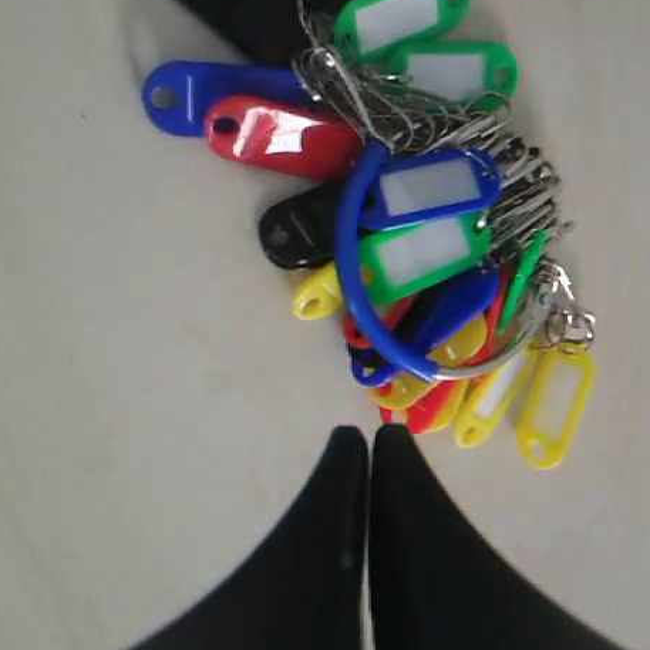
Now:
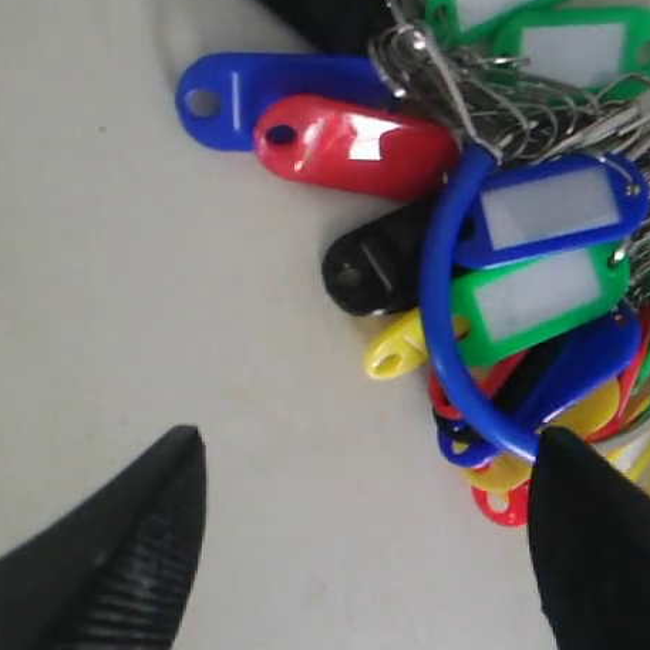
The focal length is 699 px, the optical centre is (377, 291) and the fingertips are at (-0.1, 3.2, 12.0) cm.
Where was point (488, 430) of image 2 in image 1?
[391, 355]
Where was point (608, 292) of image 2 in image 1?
[474, 251]
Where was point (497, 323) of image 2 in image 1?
[394, 272]
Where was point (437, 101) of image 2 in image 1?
[344, 106]
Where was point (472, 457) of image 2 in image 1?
[378, 378]
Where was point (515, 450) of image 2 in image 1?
[412, 370]
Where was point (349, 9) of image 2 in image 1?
[276, 33]
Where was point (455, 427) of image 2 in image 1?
[365, 355]
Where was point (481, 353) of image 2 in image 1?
[383, 295]
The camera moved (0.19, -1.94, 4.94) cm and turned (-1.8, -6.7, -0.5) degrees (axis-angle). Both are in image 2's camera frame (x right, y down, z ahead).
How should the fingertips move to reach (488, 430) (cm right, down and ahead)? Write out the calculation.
Same point in image 1: (391, 355)
Lens distortion: small
With the camera's turn undone = (391, 355) rotated by (1.8, 6.7, 0.5) degrees = (473, 334)
Disparity in y = 334 - 430 = -96 px
Pixels from centre = 334 - 291 = 43 px
Depth = (focal length * move down - pixels from centre * move ahead) / disparity = (699 * (-1.94) - 43 * 4.94) / (-96) = (-1356.06 - 212.42) / (-96) = -1568.48 / (-96) = 16.3 cm
Right of the camera = (x - centre x) * depth / focal length = (488 - 377) * 16.3 / 699 = 2.6 cm
Down from the camera = (y - centre y) * depth / focal length = (430 - 291) * 16.3 / 699 = 3.2 cm
Offset = (right, down, depth) - fingertips = (2.6, 3.2, 16.3) - (-0.1, 3.2, 12.0) = (2.7, 0.0, 4.3) cm
Between the fingers? no
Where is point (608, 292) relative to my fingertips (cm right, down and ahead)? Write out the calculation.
Same point in image 1: (474, 251)
Lens distortion: small
With the camera's turn undone = (474, 251) rotated by (1.8, 6.7, 0.5) degrees = (560, 229)
Disparity in y = 229 - 292 = -63 px
Pixels from centre = 229 - 291 = -62 px
Depth = (focal length * move down - pixels from centre * move ahead) / disparity = (699 * (-1.94) - (-62) * 4.94) / (-63) = (-1356.06 - (-306.28)) / (-63) = -1049.78 / (-63) = 16.7 cm
Right of the camera = (x - centre x) * depth / focal length = (608 - 377) * 16.7 / 699 = 5.5 cm
Down from the camera = (y - centre y) * depth / focal length = (292 - 291) * 16.7 / 699 = 0.0 cm
Offset = (right, down, depth) - fingertips = (5.5, 0.0, 16.7) - (-0.1, 3.2, 12.0) = (5.6, -3.2, 4.7) cm
Between the fingers? no
